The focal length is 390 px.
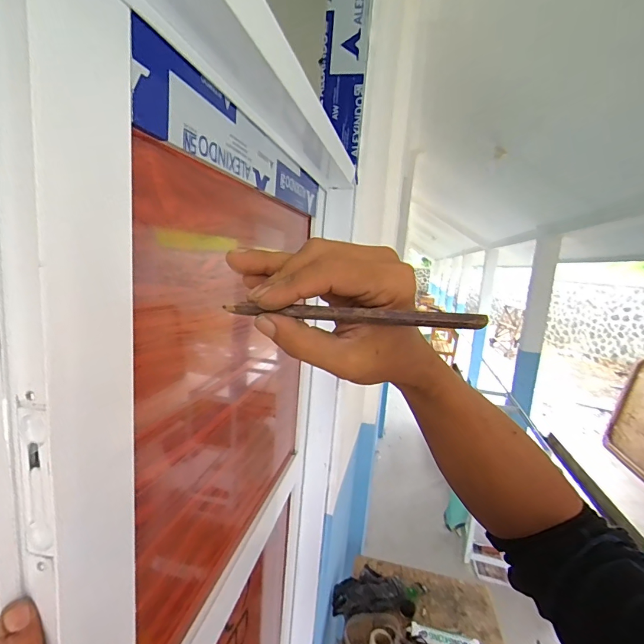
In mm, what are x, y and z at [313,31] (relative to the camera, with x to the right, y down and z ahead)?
(-22, -704, 956)

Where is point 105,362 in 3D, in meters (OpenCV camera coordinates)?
(-0.165, 0.031, 0.293)

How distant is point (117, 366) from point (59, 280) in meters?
0.085

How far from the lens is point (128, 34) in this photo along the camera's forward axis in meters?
0.283

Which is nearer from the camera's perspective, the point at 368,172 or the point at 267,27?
the point at 267,27

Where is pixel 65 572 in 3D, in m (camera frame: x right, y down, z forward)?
(-0.183, 0.180, 0.273)

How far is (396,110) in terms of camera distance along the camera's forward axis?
1.598 metres

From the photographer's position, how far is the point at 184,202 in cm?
39.6

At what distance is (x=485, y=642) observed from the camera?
1343 mm

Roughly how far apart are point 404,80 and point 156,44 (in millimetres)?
1524

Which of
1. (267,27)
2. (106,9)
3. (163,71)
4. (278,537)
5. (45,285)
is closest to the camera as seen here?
(45,285)

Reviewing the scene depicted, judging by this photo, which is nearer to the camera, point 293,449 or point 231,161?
point 231,161

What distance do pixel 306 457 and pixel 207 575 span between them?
517mm

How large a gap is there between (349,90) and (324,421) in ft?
2.743

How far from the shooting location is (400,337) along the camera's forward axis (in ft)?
0.854

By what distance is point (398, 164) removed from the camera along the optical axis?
166.1cm

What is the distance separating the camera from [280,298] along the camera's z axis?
0.763 feet

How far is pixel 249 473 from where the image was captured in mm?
787

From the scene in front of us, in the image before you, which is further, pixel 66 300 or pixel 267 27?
pixel 267 27

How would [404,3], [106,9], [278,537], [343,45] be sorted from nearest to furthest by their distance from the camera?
[106,9], [343,45], [278,537], [404,3]

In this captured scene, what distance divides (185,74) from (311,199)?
0.506 meters

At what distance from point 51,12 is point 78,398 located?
0.775ft

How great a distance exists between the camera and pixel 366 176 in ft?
5.665
